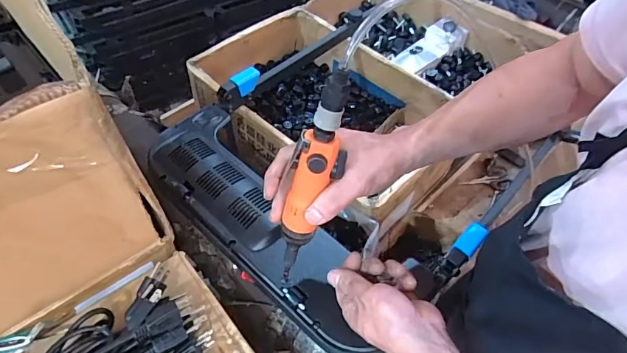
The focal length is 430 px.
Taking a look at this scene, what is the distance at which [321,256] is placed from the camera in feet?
1.918

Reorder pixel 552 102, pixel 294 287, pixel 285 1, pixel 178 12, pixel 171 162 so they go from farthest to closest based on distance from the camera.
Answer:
pixel 285 1 → pixel 178 12 → pixel 171 162 → pixel 294 287 → pixel 552 102

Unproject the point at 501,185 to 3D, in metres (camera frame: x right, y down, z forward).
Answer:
(0.441, 0.022, 1.004)

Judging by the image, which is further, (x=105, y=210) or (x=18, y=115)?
(x=105, y=210)

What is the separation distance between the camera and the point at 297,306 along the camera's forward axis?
0.537m

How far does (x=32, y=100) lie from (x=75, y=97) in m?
0.030

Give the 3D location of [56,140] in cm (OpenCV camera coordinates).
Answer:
(-21.6, -3.0, 35.9)

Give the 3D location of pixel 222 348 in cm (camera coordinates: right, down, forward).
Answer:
(-10.7, 20.1, 50.2)

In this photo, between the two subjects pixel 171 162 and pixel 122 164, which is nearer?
pixel 122 164

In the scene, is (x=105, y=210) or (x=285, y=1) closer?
(x=105, y=210)

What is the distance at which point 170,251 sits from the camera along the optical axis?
559mm

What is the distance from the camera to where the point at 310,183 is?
0.437 metres

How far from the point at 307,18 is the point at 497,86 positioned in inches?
26.64

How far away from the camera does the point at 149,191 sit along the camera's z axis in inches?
18.54

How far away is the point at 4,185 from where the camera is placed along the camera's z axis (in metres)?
0.356

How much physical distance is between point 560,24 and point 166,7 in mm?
1257

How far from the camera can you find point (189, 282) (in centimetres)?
54.2

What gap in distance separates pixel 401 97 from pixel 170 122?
21.82 inches

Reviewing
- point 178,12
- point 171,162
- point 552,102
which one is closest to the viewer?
point 552,102

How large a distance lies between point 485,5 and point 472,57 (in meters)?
0.128

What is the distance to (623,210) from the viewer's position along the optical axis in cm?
30.3

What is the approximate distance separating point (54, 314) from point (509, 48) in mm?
1117

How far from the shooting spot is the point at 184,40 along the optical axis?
1.686 m
